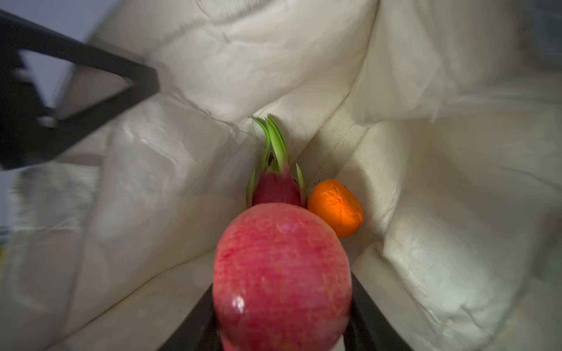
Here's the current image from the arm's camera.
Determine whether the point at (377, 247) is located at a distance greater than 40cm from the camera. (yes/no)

No

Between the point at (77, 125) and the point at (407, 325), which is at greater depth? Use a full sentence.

Between the point at (77, 125) and the point at (407, 325), the greater distance from the camera belongs to the point at (407, 325).

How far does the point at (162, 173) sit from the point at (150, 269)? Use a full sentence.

The vector from the point at (150, 269) to the point at (162, 173) has a length of 8.7cm.

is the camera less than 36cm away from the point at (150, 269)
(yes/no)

Yes

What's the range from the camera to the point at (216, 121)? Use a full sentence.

The depth of the point at (216, 121) is 21.2cm.

